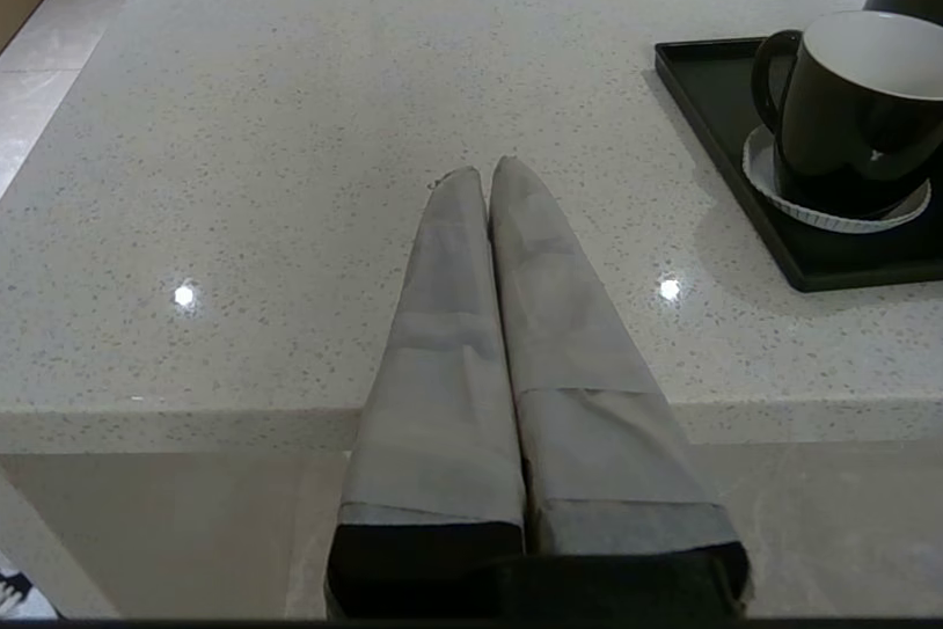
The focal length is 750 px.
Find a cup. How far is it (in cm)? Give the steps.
Position in the image: (886, 79)
Edges: (786, 197), (909, 16)
Apparent span = √((909 − 786)² + (197 − 16)²) = 219 px
Physical span ≈ 11.5 cm
Depth = focal length × physical span ÷ apparent span = 750 × 11.5 ÷ 219 = 39.4 cm
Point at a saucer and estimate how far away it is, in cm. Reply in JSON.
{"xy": [758, 163], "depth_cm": 44.7}
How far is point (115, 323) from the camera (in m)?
0.374
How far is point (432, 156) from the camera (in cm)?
48.3
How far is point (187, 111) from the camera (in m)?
0.514
